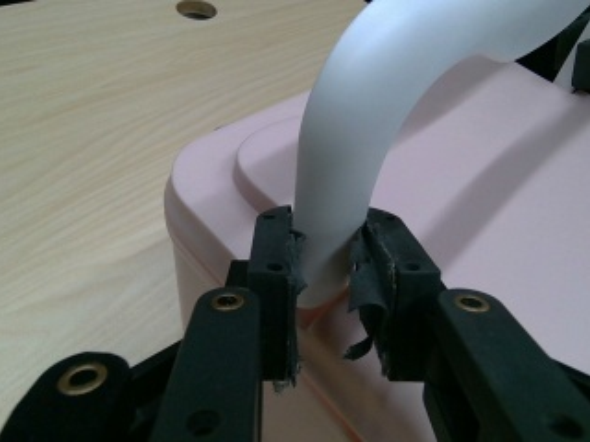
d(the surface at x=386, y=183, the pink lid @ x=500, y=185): 0.051 meters
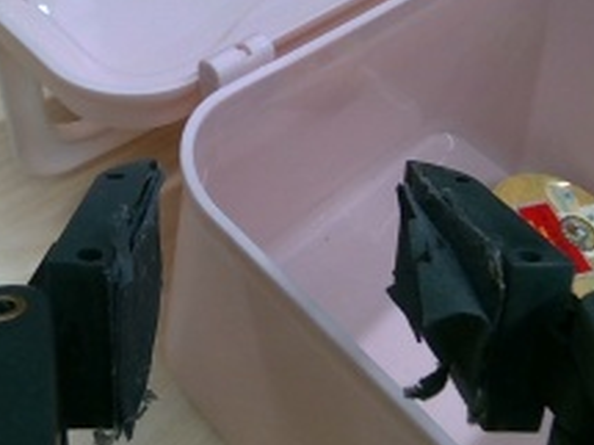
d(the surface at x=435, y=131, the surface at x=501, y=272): 0.249 meters
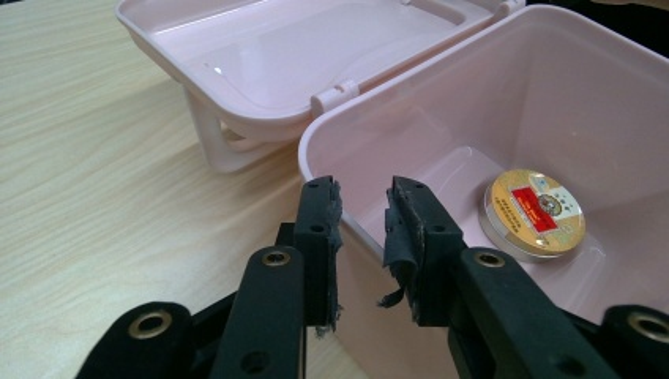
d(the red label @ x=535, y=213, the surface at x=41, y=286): 0.325 meters
